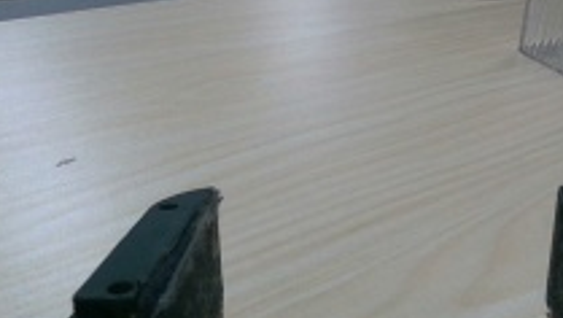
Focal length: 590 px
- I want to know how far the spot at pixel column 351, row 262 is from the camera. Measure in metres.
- 0.210 m
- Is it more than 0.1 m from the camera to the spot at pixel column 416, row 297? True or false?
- true
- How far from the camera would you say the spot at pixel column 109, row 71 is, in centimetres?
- 34.6 cm
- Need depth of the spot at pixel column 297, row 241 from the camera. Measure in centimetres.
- 22.1 cm
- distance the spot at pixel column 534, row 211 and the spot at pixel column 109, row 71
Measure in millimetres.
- 242 mm
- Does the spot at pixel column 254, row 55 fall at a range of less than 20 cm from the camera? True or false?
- false
